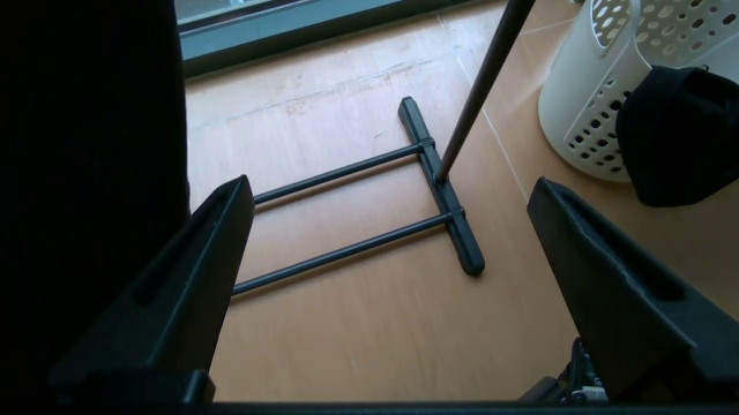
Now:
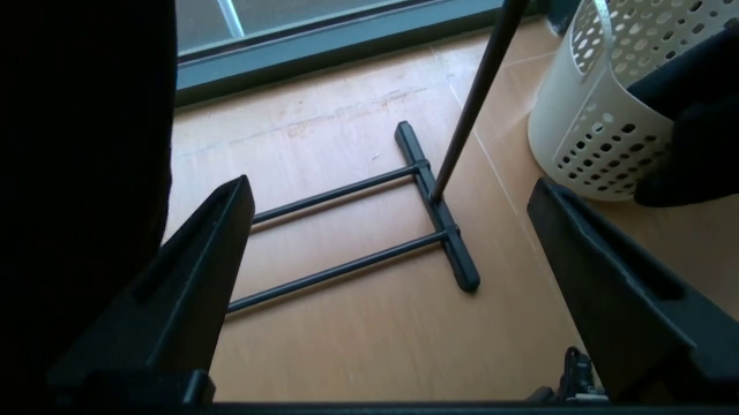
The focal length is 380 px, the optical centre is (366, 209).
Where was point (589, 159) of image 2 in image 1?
[604, 139]
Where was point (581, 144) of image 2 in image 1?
[596, 123]
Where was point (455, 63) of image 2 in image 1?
[463, 34]
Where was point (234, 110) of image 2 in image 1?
[230, 85]
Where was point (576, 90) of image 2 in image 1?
[595, 64]
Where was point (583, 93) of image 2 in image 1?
[602, 68]
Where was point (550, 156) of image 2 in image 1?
[561, 135]
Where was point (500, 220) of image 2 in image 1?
[507, 202]
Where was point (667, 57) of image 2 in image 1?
[694, 25]
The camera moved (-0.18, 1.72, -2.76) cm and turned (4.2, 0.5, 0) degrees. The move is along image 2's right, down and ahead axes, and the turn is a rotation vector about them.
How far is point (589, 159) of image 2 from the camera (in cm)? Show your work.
In image 1: (604, 139)
Lens distortion: small
Corrected for the turn = (604, 139) rotated by (-4.2, -0.5, 0) degrees = (597, 168)
Shift in y = 168 - 159 = 9 px, too small to triangulate
Depth ~ 64.3 cm
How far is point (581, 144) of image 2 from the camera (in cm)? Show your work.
In image 1: (596, 123)
Lens distortion: small
Corrected for the turn = (596, 123) rotated by (-4.2, -0.5, 0) degrees = (588, 152)
Shift in y = 152 - 144 = 8 px, too small to triangulate
Depth ~ 65.1 cm
